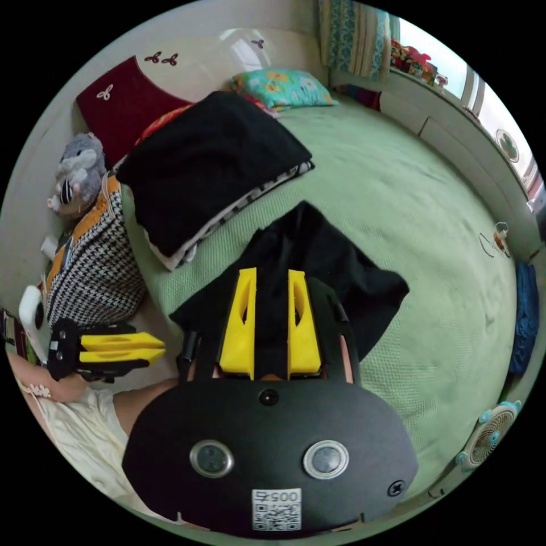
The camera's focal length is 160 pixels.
Q: Please report the distance between the lens and the surface at 360,207. (Unit: m) Return JSON.
A: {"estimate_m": 0.304}
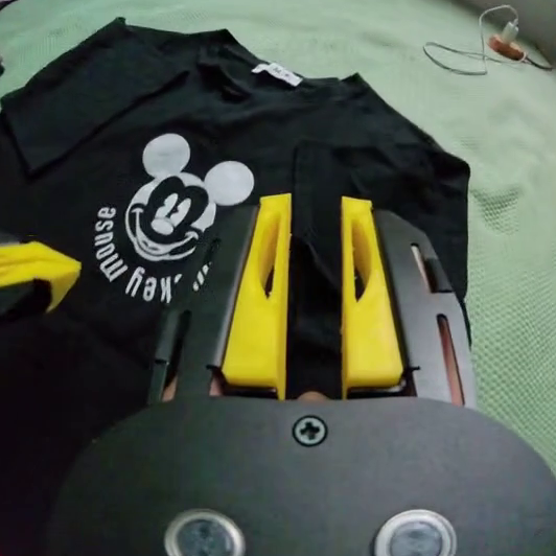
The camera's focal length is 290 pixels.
Q: Please report the distance between the lens and the surface at 528,151. (Unit: m) Return JSON.
A: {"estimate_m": 0.332}
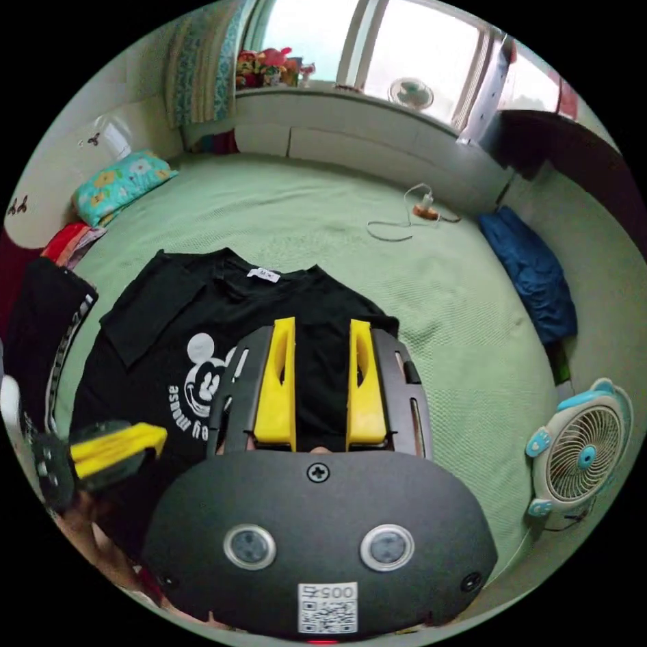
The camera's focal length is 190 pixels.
Q: Please report the distance between the lens and the surface at 446,283. (Unit: m) Return JSON.
A: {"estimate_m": 0.440}
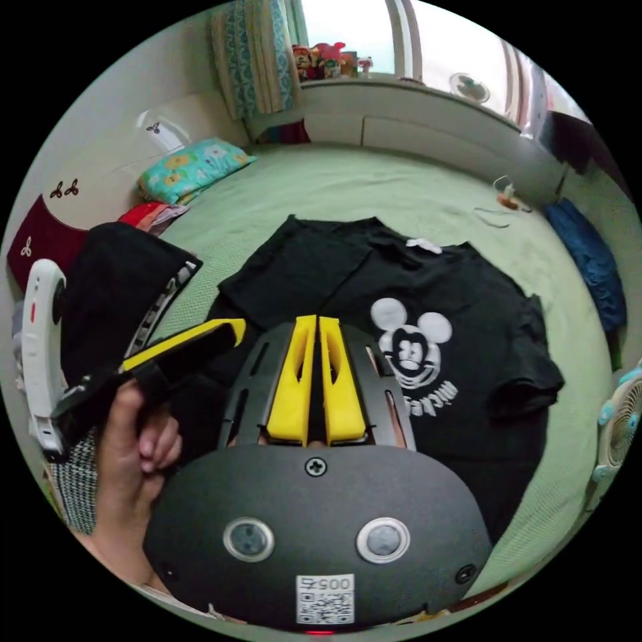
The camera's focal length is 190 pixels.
Q: Please report the distance between the lens and the surface at 248,322. (Unit: m) Return JSON.
A: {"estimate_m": 0.255}
